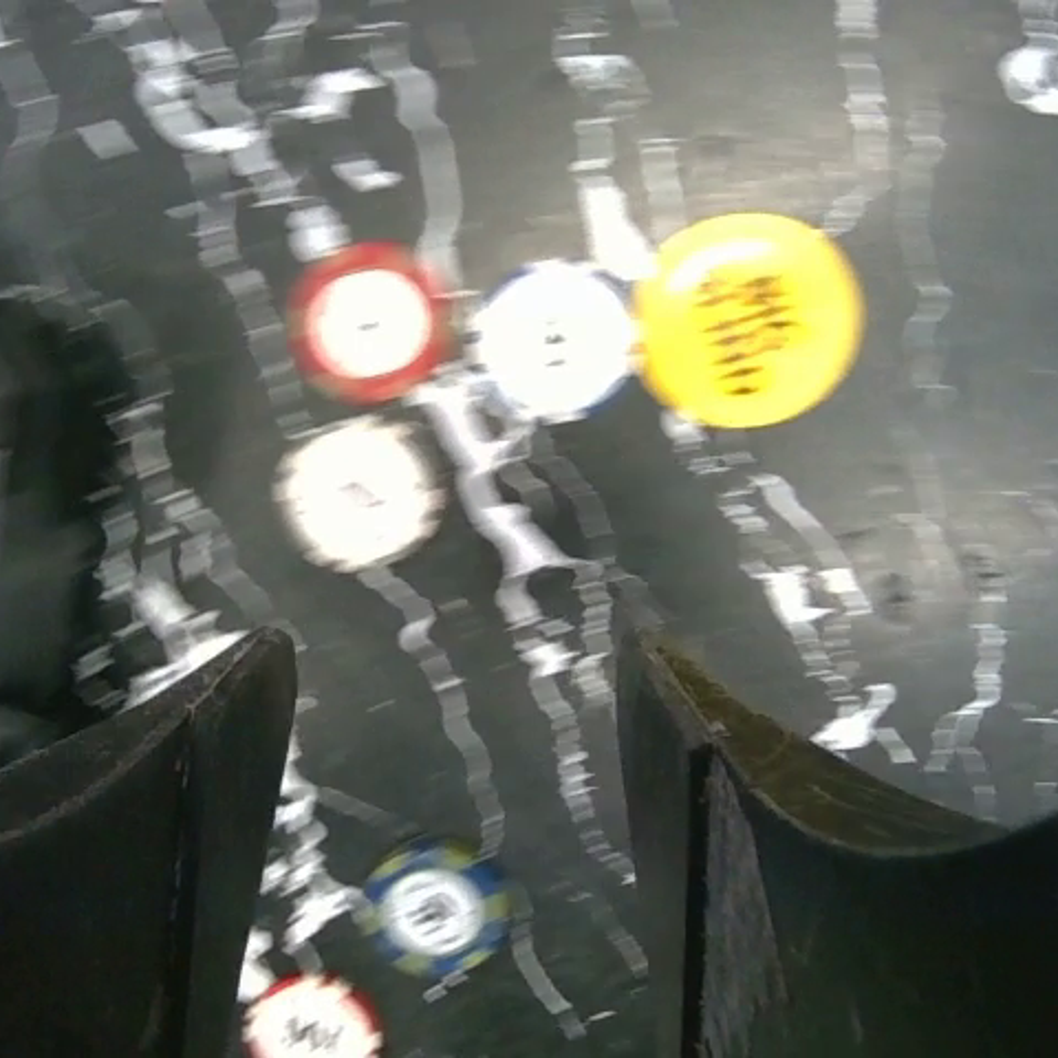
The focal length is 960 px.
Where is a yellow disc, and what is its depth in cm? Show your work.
Location: (748, 303)
Edge pixels: (640, 320), (862, 320)
Size in pixels = 862 - 640 = 222 px
True size: about 5.3 cm
Depth = focal length * true size / size in pixels = 960 * 5.3 / 222 = 22.9 cm
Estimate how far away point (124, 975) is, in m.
0.082
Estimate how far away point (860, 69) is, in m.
0.216
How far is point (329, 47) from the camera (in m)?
0.231
